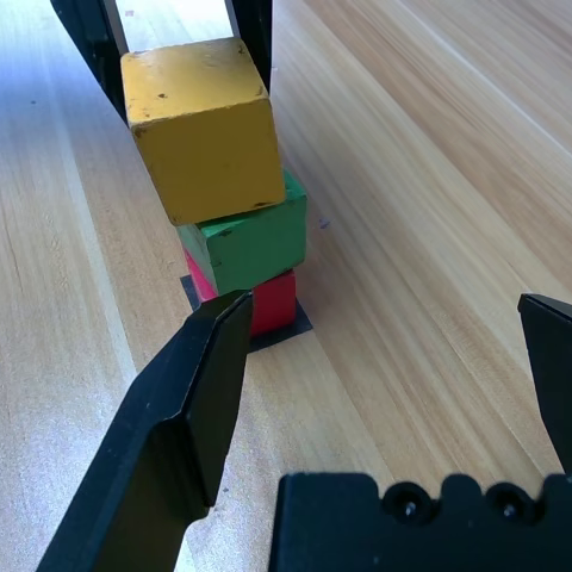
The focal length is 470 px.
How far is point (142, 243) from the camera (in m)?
0.250
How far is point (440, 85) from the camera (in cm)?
36.5
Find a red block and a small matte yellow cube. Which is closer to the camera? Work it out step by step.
Red block: at (273, 297), depth ≈ 20.5 cm
Small matte yellow cube: at (199, 110), depth ≈ 12.7 cm
Compare the depths: 12.7 < 20.5
Answer: small matte yellow cube
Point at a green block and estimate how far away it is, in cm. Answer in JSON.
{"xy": [247, 249], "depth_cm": 17.2}
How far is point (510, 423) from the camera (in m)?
0.210
